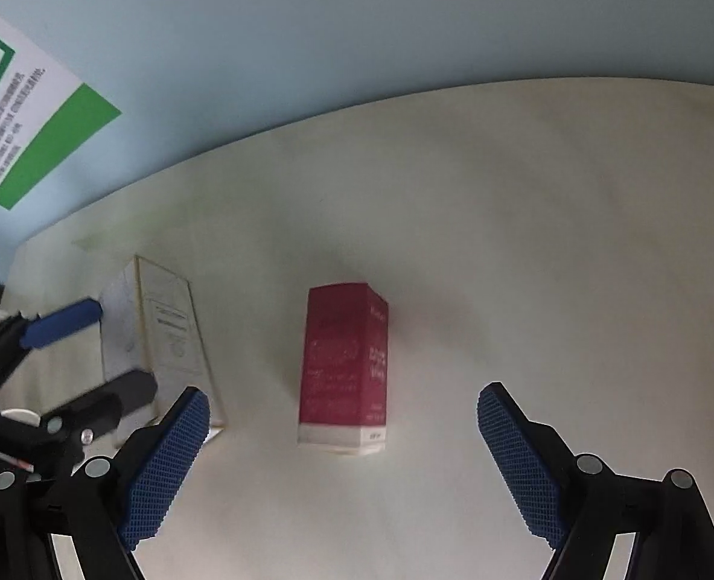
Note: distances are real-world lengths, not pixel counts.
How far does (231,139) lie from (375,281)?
7.58 inches

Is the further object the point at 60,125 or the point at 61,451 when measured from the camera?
the point at 60,125

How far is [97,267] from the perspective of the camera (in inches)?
12.03

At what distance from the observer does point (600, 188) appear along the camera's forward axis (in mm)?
142

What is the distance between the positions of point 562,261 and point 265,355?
151 millimetres

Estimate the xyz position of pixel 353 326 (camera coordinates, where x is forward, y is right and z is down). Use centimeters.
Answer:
(14.1, -0.1, 1.4)

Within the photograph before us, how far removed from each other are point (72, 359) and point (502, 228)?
379 millimetres

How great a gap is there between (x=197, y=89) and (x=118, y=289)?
0.155 metres

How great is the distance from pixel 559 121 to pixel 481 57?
0.205 feet

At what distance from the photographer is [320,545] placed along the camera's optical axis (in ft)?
0.457

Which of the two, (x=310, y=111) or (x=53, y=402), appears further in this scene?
(x=53, y=402)

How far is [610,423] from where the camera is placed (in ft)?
0.372

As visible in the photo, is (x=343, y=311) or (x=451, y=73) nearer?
(x=343, y=311)

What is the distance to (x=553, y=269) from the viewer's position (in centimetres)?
14.2

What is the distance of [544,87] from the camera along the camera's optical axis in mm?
170

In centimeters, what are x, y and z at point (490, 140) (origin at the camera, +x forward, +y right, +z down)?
(17.3, 7.1, -7.8)

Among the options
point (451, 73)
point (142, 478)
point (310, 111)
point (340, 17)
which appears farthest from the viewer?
point (310, 111)

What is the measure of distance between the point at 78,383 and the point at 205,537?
20.5 cm

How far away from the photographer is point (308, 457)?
0.157m

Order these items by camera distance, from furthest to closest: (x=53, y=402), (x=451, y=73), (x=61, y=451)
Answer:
(x=53, y=402) → (x=451, y=73) → (x=61, y=451)

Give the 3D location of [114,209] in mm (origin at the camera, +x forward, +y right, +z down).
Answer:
(329, -259, -87)

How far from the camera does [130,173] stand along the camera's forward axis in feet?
1.067

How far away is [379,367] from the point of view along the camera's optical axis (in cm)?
15.0
